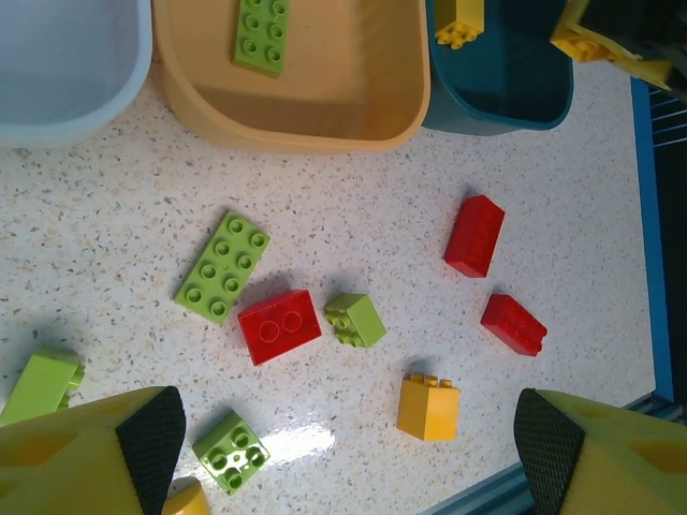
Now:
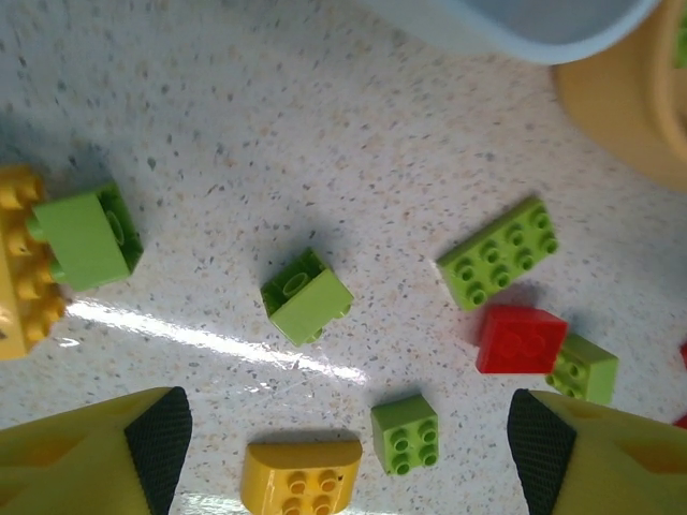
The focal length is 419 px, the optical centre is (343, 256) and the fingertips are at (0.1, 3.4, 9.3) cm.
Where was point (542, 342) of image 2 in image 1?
[298, 315]
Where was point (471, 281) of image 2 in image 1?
[206, 299]
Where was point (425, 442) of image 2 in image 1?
[243, 448]
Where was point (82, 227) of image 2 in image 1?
out of view
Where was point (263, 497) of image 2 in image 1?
out of view
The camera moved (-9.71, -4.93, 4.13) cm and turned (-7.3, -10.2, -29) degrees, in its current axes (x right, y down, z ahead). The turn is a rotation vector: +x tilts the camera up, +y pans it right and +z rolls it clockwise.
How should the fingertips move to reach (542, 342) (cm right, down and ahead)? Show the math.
Same point in image 1: (298, 315)
Lens distortion: small
Corrected for the turn = (298, 315) rotated by (7.3, 10.2, 29) degrees = (360, 253)
Shift in x = 360 - 542 = -182 px
Pixels from centre = 360 - 343 = 17 px
Depth = (focal length * move right - pixels from centre * move ahead) / shift = (419 * (-9.71) - 17 * 4.13) / (-182) = (-4068.49 - 70.21) / (-182) = -4138.7 / (-182) = 22.7 cm
Right of the camera = (x - centre x) * depth / focal length = (542 - 343) * 22.7 / 419 = 10.8 cm
Down from the camera = (y - centre y) * depth / focal length = (342 - 256) * 22.7 / 419 = 4.7 cm
From the fingertips = (right, down, depth) - fingertips = (10.8, 4.7, 22.7) - (0.1, 3.4, 9.3) = (10.7, 1.3, 13.4) cm
Would closing now pinch that exact spot? no
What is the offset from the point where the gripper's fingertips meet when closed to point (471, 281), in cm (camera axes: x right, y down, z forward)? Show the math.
Same point in image 1: (206, 299)
Lens distortion: small
Corrected for the turn = (206, 299) rotated by (7.3, 10.2, 29) degrees = (291, 196)
Shift in x = 291 - 471 = -180 px
Pixels from centre = 291 - 343 = -52 px
Depth = (focal length * move right - pixels from centre * move ahead) / shift = (419 * (-9.71) - (-52) * 4.13) / (-180) = (-4068.49 - (-214.76)) / (-180) = -3853.73 / (-180) = 21.4 cm
Right of the camera = (x - centre x) * depth / focal length = (471 - 343) * 21.4 / 419 = 6.5 cm
Down from the camera = (y - centre y) * depth / focal length = (281 - 256) * 21.4 / 419 = 1.3 cm
From the fingertips = (right, down, depth) - fingertips = (6.5, 1.3, 21.4) - (0.1, 3.4, 9.3) = (6.4, -2.1, 12.1) cm
Would closing now pinch that exact spot? no
